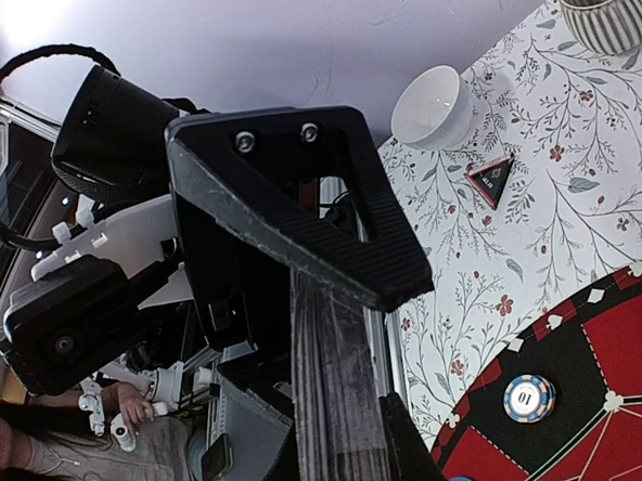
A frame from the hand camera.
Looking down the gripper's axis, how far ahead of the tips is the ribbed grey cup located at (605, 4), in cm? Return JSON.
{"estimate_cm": 24.4}
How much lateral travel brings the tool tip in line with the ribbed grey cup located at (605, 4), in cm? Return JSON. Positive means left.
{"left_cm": -23.9}
